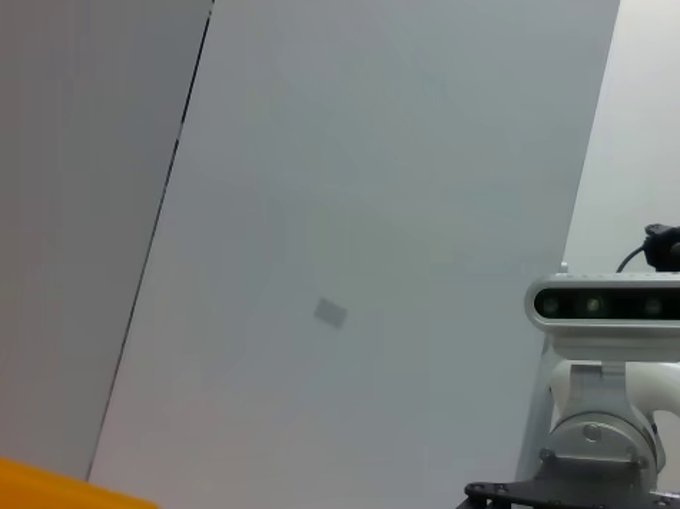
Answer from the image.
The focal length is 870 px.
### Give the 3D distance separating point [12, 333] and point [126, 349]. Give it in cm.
20.5 centimetres

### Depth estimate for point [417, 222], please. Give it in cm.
87.0 centimetres

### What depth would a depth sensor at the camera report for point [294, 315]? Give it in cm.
88.1 centimetres

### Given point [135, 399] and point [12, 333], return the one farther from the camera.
point [135, 399]

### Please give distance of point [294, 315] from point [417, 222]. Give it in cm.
15.6 centimetres

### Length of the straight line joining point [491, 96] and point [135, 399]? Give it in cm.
47.5 centimetres

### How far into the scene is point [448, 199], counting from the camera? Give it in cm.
86.6 centimetres

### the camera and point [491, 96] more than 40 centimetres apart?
yes

